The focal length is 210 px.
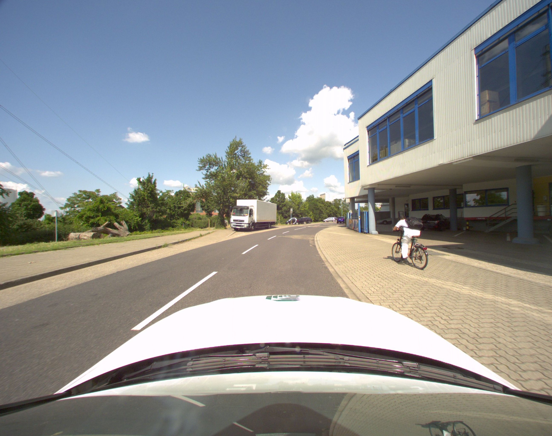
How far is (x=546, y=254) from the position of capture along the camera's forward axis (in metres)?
8.24

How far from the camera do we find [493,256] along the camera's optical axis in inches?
306

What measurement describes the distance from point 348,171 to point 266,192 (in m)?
11.4

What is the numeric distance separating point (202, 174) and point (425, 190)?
2816 cm

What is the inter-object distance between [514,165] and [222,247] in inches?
635

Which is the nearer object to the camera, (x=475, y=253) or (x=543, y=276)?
(x=543, y=276)

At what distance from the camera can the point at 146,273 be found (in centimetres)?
569

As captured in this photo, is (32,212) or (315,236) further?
(32,212)

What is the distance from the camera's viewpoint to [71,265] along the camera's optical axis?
608 cm

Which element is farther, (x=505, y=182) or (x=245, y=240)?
(x=505, y=182)

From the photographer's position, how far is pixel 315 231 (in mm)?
24119

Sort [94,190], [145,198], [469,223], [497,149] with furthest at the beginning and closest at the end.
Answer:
1. [94,190]
2. [145,198]
3. [469,223]
4. [497,149]

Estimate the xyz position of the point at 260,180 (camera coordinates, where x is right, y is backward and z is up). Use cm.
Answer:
(-276, -2895, 507)

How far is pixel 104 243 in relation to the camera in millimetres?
11219

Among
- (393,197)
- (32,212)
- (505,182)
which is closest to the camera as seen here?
(505,182)

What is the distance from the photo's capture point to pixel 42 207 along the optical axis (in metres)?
35.6

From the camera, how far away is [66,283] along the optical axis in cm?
481

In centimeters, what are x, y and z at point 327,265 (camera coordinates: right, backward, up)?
(159, -696, -162)

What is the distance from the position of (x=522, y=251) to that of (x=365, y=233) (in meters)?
10.3

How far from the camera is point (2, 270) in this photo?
17.9 feet

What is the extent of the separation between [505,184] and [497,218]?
9.38 feet

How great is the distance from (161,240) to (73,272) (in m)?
7.44

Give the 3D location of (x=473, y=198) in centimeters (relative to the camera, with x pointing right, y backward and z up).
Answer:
(1964, -2090, 181)
